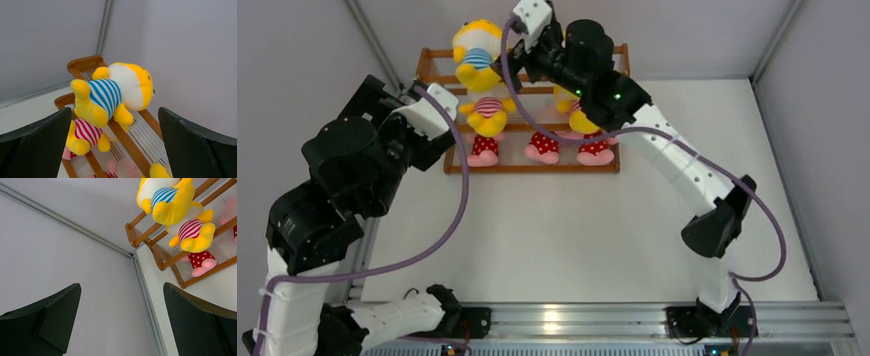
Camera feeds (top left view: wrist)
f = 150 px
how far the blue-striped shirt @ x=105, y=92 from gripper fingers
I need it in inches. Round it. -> 4 inches
